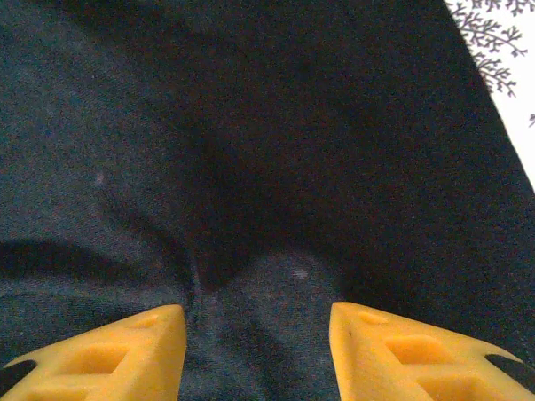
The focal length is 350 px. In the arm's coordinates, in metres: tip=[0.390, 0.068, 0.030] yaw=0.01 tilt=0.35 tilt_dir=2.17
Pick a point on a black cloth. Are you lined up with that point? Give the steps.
Black cloth: pixel (302, 125)
Going straight down, the gripper lands at: (267, 293)
Gap right in the picture ~ 0.011 m
Gap up in the picture ~ 0.051 m
Picture right, in the arm's axes = (cos(yaw), sin(yaw)) = (cos(0.01), sin(0.01)) = (1.000, 0.010)
Picture up, in the arm's axes = (-sin(yaw), cos(yaw)) = (-0.010, 1.000)
Move = gap right * picture right + gap up * picture up = 0.011 * (1.000, 0.010) + 0.051 * (-0.010, 1.000) = (0.010, 0.051) m
Goal = tip + move = (0.390, 0.068) + (0.010, 0.051) = (0.400, 0.119) m
Length of the move = sqrt(0.010**2 + 0.051**2) = 0.052 m
Lined up (within 0.02 m)? 0.052 >= 0.02, so no
